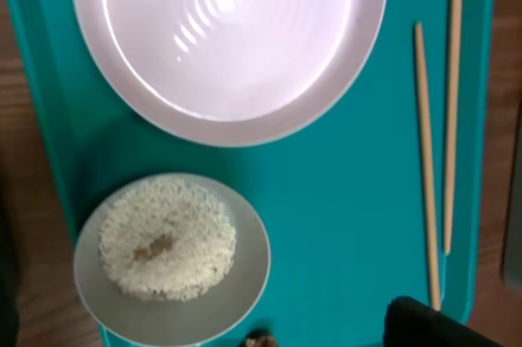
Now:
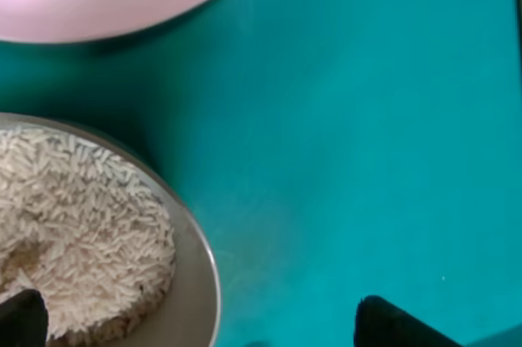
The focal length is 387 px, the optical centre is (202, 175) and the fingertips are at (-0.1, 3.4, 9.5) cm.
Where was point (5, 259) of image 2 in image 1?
[151, 243]
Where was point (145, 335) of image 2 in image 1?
[208, 298]
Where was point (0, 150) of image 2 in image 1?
[161, 186]
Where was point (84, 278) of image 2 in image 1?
[190, 259]
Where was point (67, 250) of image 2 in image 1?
[185, 243]
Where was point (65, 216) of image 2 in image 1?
[187, 225]
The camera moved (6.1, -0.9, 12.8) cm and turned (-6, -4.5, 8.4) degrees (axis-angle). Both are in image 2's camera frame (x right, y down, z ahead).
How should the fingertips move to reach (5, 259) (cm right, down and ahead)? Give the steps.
Same point in image 1: (151, 243)
Lens distortion: small
Without the rotation = (151, 243) rotated by (6, 4.5, -8.4) degrees = (189, 206)
Parallax in x = 189 − 5 = 184 px
Pixels from centre = 189 − 202 = -13 px
Depth = (focal length × move right − pixels from centre × move ahead) / parallax = (387 × 6.1 − (-13) × 12.8) / 184 = (2360.7 − (-166.4)) / 184 = 2527.1 / 184 = 13.7 cm
Right of the camera = (x − centre x) × depth / focal length = (5 − 202) × 13.7 / 387 = -7.0 cm
Down from the camera = (y − centre y) × depth / focal length = (259 − 175) × 13.7 / 387 = 3.0 cm
Offset = (right, down, depth) − fingertips = (-7.0, 3.0, 13.7) − (-0.1, 3.4, 9.5) = (-6.9, -0.4, 4.2) cm
Between the fingers? no
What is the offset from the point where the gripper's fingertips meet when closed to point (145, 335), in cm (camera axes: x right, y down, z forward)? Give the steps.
Same point in image 1: (208, 298)
Lens distortion: small
Without the rotation = (208, 298) rotated by (6, 4.5, -8.4) degrees = (252, 251)
Parallax in x = 252 − 145 = 107 px
Pixels from centre = 252 − 202 = 50 px
Depth = (focal length × move right − pixels from centre × move ahead) / parallax = (387 × 6.1 − 50 × 12.8) / 107 = (2360.7 − 640) / 107 = 1720.7 / 107 = 16.1 cm
Right of the camera = (x − centre x) × depth / focal length = (145 − 202) × 16.1 / 387 = -2.4 cm
Down from the camera = (y − centre y) × depth / focal length = (335 − 175) × 16.1 / 387 = 6.7 cm
Offset = (right, down, depth) − fingertips = (-2.4, 6.7, 16.1) − (-0.1, 3.4, 9.5) = (-2.3, 3.3, 6.6) cm
Between the fingers? no
